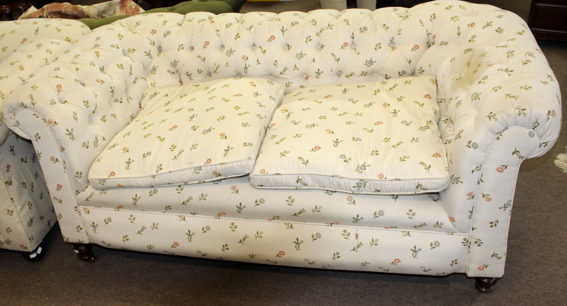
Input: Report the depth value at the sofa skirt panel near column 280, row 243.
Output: around 1.71m
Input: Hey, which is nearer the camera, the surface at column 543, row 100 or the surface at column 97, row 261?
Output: the surface at column 543, row 100
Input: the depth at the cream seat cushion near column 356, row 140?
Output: around 1.65m
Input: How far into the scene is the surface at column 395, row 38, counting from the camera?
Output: around 1.98m
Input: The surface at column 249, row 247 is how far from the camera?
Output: around 1.74m
